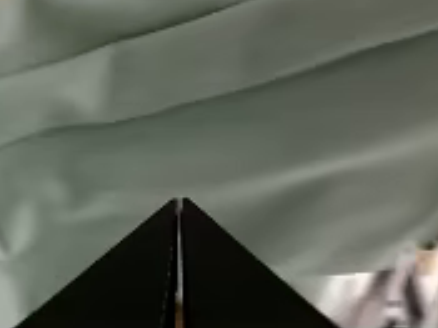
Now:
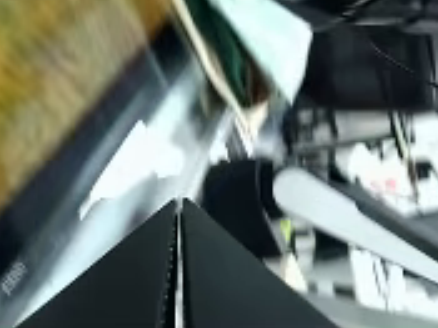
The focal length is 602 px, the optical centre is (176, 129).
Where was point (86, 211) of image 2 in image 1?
out of view
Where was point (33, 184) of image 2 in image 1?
out of view
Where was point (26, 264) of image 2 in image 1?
out of view
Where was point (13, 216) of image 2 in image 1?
out of view
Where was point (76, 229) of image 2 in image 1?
out of view
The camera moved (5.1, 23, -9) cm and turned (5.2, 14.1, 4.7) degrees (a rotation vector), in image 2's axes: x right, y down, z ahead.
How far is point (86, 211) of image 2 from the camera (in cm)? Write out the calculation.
Match in image 1: out of view, so can't triangulate
Estimated depth ≈ 55.7 cm
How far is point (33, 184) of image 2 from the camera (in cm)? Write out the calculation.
Match in image 1: out of view, so can't triangulate
Estimated depth ≈ 51.9 cm
